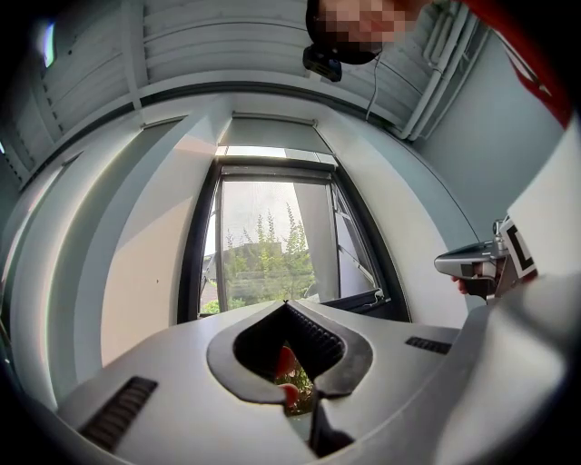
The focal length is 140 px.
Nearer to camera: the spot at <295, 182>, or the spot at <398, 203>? the spot at <398, 203>
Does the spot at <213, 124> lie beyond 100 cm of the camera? no
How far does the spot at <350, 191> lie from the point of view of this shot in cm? 70.1 cm
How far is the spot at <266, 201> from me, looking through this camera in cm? 77.8 cm
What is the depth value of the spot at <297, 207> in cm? 82.1 cm
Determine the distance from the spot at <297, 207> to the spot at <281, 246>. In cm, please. 25.4 cm
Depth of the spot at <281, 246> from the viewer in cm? 76.9 cm
